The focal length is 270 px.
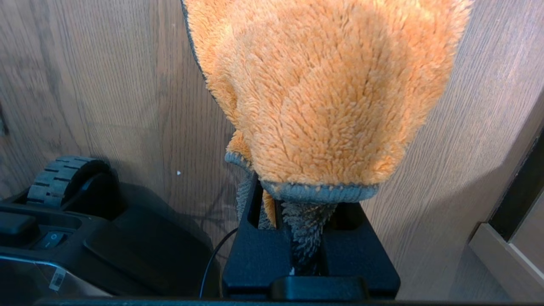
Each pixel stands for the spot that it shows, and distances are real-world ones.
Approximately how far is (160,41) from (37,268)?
327 millimetres

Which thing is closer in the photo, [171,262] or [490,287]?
[171,262]

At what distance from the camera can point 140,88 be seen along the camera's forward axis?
17.40 inches

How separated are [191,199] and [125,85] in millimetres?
233

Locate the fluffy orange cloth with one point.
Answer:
[327,85]

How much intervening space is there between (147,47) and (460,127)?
0.514 m

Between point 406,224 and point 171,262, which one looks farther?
point 406,224

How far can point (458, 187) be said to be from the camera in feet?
1.597

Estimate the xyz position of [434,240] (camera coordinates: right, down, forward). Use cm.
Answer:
(33.4, 17.9, 54.6)

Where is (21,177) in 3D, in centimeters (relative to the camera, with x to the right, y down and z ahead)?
(-48.9, 4.9, 52.7)

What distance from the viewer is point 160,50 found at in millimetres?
416

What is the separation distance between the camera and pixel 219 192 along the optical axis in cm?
51.8

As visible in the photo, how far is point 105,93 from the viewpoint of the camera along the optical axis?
448 millimetres

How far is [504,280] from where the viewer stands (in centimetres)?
44.4

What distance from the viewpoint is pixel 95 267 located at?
297 millimetres

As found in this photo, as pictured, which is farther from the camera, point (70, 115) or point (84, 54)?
point (70, 115)

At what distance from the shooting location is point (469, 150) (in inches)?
17.78

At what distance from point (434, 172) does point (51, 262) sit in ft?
1.844
